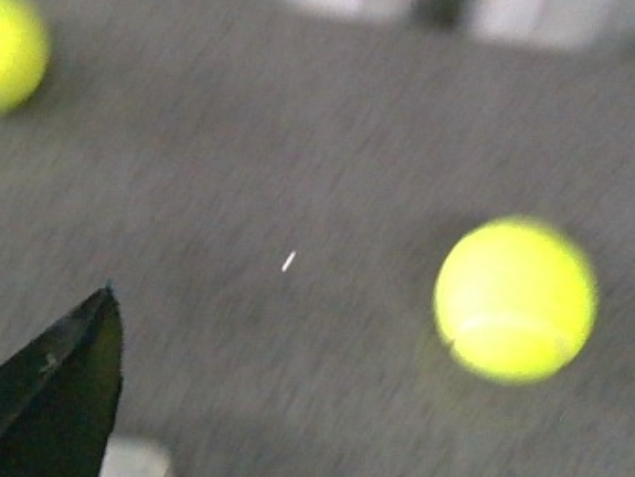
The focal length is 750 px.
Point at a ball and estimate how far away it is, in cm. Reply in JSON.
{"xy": [517, 298], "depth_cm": 29.6}
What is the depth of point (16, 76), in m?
0.389
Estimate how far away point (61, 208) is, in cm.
38.1
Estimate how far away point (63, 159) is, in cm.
40.0
